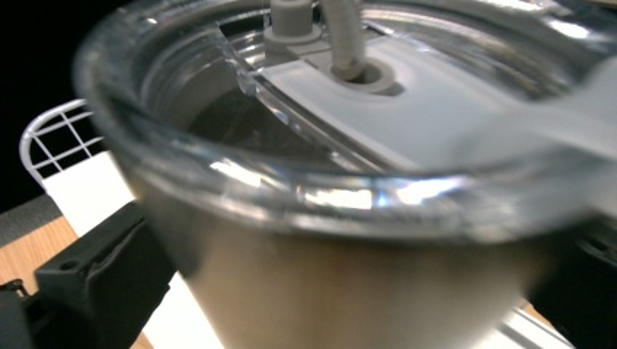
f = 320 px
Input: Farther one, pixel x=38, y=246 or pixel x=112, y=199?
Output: pixel x=38, y=246
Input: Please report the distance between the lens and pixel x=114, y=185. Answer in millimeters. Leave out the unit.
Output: 261
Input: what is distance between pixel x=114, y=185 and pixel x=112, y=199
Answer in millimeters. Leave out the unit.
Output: 17
